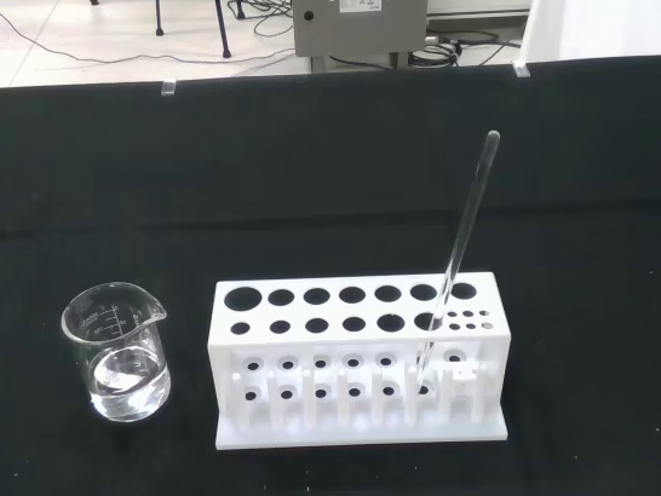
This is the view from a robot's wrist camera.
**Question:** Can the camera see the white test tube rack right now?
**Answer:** yes

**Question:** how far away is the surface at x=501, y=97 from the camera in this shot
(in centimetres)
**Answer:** roughly 100.2 cm

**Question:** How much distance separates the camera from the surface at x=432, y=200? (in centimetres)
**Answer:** roughly 83.2 cm

